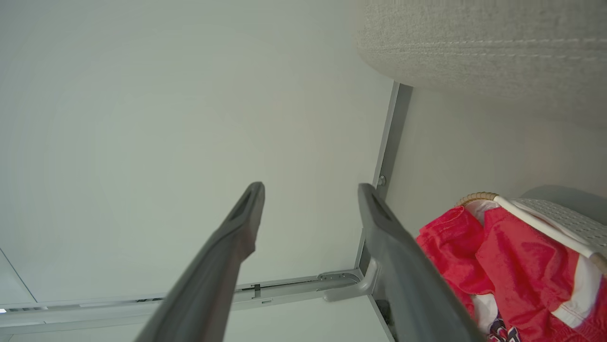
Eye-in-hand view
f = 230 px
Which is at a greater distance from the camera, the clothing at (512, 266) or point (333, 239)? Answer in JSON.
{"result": "point (333, 239)"}
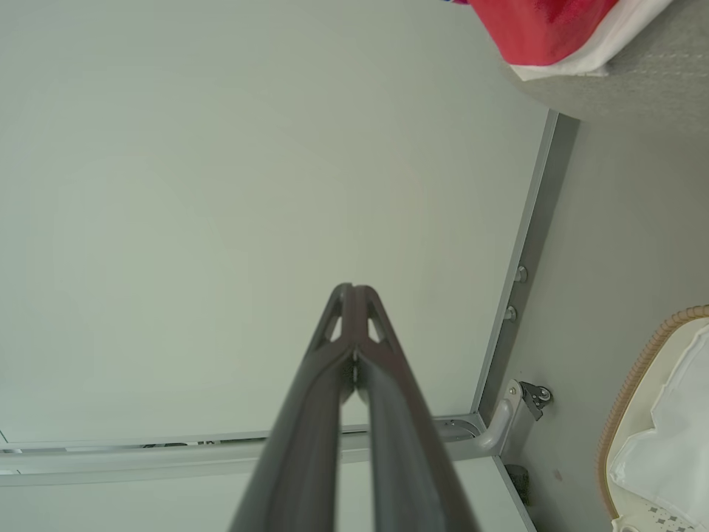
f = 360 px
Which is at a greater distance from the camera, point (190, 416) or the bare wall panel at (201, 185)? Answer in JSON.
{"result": "point (190, 416)"}
